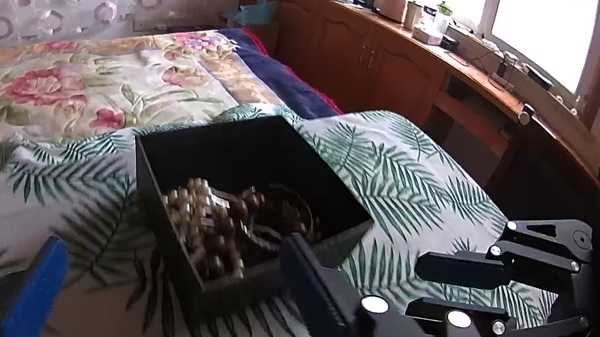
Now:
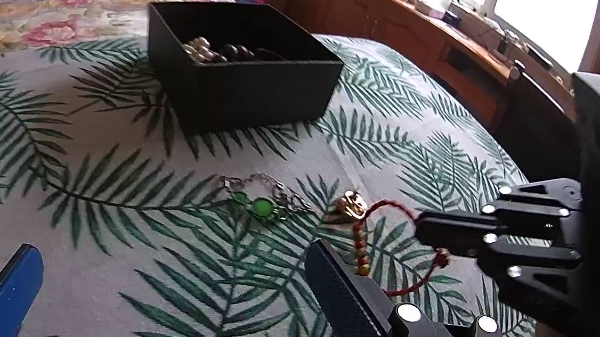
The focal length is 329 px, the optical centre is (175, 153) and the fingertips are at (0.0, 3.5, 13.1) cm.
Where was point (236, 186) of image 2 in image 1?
out of view
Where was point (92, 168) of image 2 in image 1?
out of view
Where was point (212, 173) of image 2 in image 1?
out of view
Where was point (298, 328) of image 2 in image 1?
out of view
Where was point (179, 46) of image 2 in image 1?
[170, 224]
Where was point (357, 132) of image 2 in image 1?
[376, 275]
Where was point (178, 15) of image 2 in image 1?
[171, 146]
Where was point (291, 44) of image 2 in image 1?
[311, 180]
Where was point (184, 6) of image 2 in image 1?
[178, 136]
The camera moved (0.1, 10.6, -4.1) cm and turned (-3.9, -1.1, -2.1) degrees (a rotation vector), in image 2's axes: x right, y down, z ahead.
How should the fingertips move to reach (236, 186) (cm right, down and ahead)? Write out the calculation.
In image 1: out of view, so can't triangulate
Estimated depth ≈ 20.0 cm
Right of the camera = (x − centre x) × depth / focal length = (236 − 175) × 20.0 / 329 = 3.7 cm
Down from the camera = (y − centre y) × depth / focal length = (186 − 153) × 20.0 / 329 = 2.0 cm
From the fingertips = (right, down, depth) − fingertips = (3.7, 2.0, 20.0) − (0.0, 3.5, 13.1) = (3.7, -1.5, 6.9) cm
Between the fingers? no
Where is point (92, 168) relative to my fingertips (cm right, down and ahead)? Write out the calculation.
In image 1: out of view, so can't triangulate
Estimated depth ≈ 20.1 cm
Right of the camera ≈ -5.2 cm
Down from the camera ≈ 1.0 cm
From the fingertips = (right, down, depth) − fingertips = (-5.2, 1.0, 20.1) − (0.0, 3.5, 13.1) = (-5.2, -2.5, 7.0) cm
Between the fingers? no
